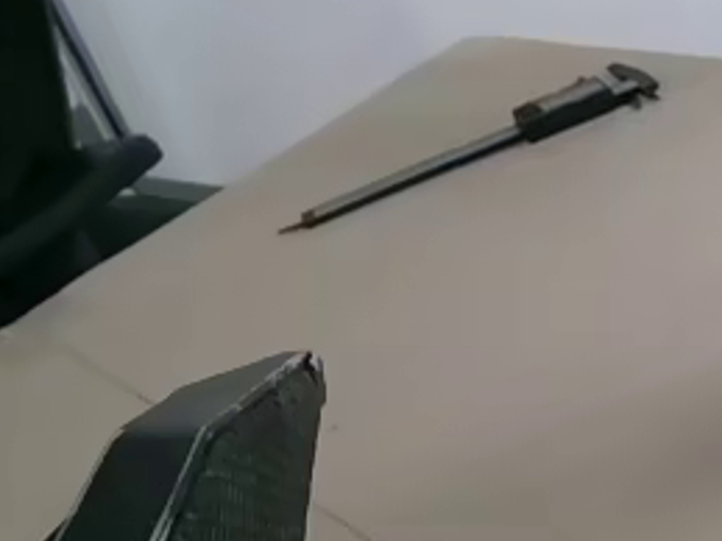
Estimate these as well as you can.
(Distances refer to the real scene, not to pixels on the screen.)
How far is the spot at [419, 157] located from the spot at [204, 433]? No need to be exact.
Answer: 619mm
Am I right that the spot at [419, 157] is closer to the camera than the spot at [664, 414], or not? Write 1 for yes and 0 for no.
Answer: 0
Let me know the depth of the spot at [419, 115]. No need to be exact.
Answer: 742mm
Where along the depth axis is the spot at [703, 73], counting from the camera? No need to be exact.
Answer: 660mm
Judging from the image, how far is the spot at [664, 414] from the spot at [703, 73]? No need to be exact.
Answer: 325mm
What is the distance between the camera and the spot at [121, 486]? No need to be exact.
Answer: 74mm
How far off is the spot at [121, 486] from the spot at [419, 115]? No need to be exact.
Answer: 681mm
Along the viewing direction, how far away is the spot at [204, 433]? No need to be exact.
Answer: 79mm
